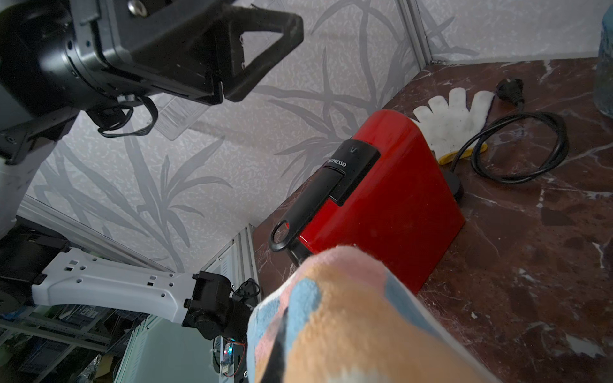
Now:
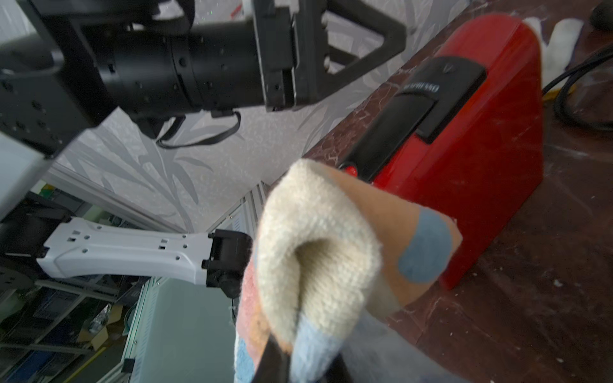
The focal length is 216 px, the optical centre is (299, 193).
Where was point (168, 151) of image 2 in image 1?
[164, 200]
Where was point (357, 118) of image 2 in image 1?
hidden
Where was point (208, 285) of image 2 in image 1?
[184, 325]
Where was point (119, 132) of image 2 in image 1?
[121, 186]
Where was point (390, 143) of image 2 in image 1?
[314, 205]
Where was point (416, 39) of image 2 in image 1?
[378, 100]
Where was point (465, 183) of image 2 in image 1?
[381, 232]
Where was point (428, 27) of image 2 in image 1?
[388, 90]
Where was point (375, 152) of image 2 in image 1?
[303, 212]
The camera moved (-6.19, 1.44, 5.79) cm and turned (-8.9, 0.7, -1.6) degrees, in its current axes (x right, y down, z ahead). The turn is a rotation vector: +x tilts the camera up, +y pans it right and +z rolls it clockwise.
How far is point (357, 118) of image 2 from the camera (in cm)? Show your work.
Same point in image 1: hidden, so can't triangulate
Depth ≈ 55.6 cm
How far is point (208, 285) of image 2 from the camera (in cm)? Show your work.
Same point in image 1: (184, 325)
Lens distortion: small, but non-square pixels can throw off triangulation
Depth ≈ 31.5 cm
